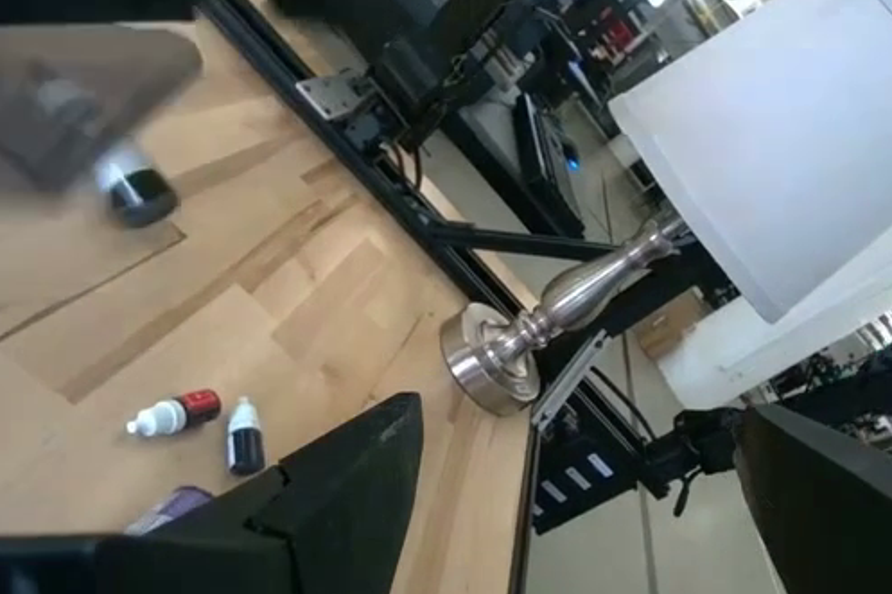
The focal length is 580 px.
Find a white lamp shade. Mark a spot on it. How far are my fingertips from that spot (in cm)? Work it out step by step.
Where the fingertips would meet: pixel (584, 421), depth ≈ 11.0 cm
White lamp shade: pixel (806, 124), depth ≈ 41.8 cm
Forward = object depth - fingertip depth = 41.8 - 11.0 = 30.8 cm
Right of the fingertips ≈ 19.0 cm
Down from the fingertips ≈ -16.0 cm
Straight-line distance = √(forward² + right² + down²) = √(30.8² + 19.0² + (-16.0)²) = 39.6 cm
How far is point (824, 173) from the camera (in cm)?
42.4
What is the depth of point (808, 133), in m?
0.42
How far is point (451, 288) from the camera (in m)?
0.71
